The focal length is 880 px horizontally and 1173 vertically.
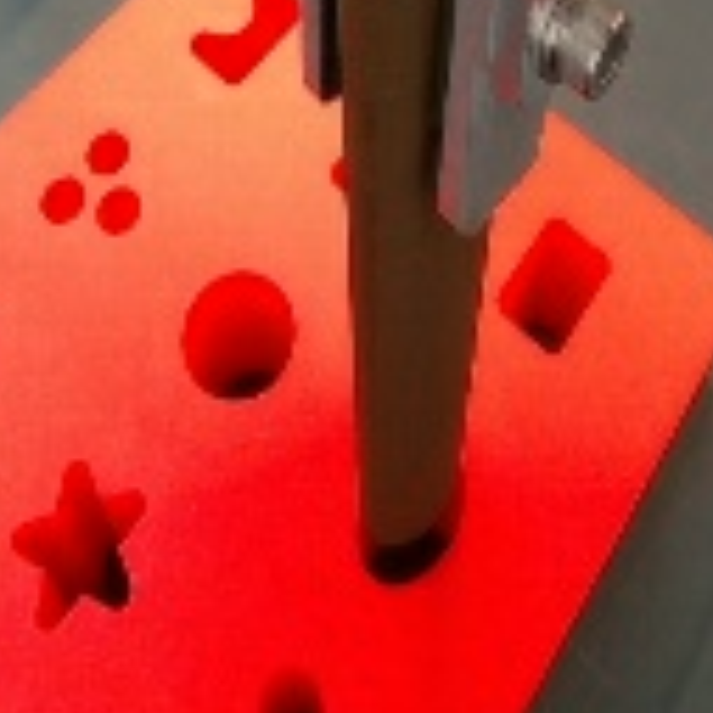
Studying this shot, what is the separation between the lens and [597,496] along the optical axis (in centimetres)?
25.5

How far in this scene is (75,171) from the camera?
302mm

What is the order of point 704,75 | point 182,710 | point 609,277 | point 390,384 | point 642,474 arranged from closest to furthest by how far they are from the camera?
point 390,384 → point 182,710 → point 642,474 → point 609,277 → point 704,75

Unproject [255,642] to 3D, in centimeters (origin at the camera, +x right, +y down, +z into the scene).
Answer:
(-2.7, 5.8, 24.1)

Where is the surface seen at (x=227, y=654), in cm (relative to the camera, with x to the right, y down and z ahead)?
(-3.5, 6.0, 24.0)

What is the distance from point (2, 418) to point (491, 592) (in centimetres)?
14.9

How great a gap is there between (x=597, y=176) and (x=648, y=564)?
100 mm

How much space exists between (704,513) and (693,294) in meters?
0.062

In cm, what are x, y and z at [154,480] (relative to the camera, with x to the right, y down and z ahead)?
(-5.9, 2.7, 25.9)

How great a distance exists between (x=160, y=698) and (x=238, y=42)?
7.23 inches

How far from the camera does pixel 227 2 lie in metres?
0.333

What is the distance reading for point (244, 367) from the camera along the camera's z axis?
31.5 centimetres

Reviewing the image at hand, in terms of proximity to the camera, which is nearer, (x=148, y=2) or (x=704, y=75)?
(x=148, y=2)

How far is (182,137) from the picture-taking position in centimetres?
30.7

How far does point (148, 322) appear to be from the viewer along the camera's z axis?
0.914 feet

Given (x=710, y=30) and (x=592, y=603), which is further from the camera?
(x=710, y=30)

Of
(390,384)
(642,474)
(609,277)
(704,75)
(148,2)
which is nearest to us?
(390,384)

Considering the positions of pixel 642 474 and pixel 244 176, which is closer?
pixel 642 474

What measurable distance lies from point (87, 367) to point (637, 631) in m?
0.187

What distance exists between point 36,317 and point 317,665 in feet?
0.404

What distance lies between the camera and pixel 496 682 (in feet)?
0.775

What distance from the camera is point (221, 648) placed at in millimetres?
240

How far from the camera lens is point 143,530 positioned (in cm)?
25.3
